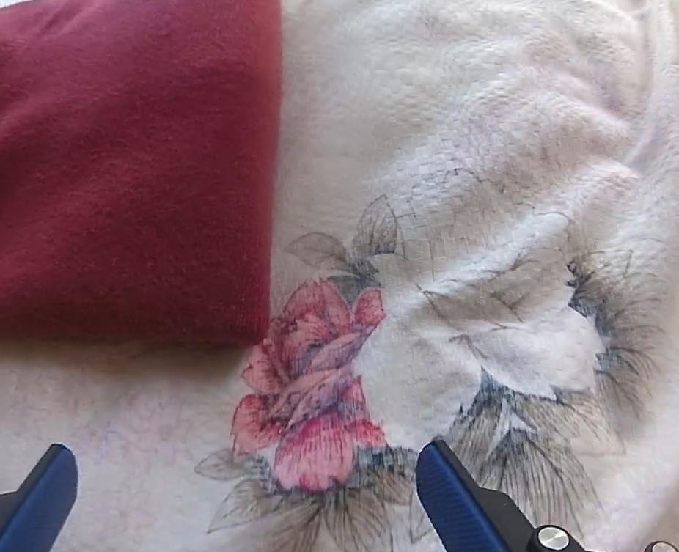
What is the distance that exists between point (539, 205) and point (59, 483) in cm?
20.4

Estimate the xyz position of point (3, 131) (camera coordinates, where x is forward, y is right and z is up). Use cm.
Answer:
(18.8, -17.8, 8.6)

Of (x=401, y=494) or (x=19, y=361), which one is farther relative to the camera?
(x=19, y=361)

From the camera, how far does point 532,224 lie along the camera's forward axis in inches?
7.23

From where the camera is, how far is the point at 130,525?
5.61 inches

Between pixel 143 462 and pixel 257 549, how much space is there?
0.058m

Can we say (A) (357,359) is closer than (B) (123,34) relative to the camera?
Yes

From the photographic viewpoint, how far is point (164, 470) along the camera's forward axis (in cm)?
15.4

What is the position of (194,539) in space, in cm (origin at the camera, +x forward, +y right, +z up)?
(14.0, -5.0, -9.7)

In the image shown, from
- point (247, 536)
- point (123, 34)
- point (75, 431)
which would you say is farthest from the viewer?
point (123, 34)

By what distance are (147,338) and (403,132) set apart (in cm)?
15.0

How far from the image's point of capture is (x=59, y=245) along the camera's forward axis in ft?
0.567

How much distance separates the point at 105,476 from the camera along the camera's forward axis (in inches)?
5.98

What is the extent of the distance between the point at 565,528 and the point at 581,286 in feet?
0.308

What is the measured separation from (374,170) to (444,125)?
0.146ft

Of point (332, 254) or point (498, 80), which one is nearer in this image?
point (332, 254)

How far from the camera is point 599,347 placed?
0.519ft

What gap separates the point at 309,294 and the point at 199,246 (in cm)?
4.9

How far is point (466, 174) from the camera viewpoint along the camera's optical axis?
0.196 meters

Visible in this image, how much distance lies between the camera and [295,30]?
0.817 ft

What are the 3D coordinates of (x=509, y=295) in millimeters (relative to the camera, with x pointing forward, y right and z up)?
(172, 69, -6)

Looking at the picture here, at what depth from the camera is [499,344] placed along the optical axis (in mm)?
165

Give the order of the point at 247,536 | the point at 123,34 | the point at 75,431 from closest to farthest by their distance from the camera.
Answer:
the point at 247,536, the point at 75,431, the point at 123,34
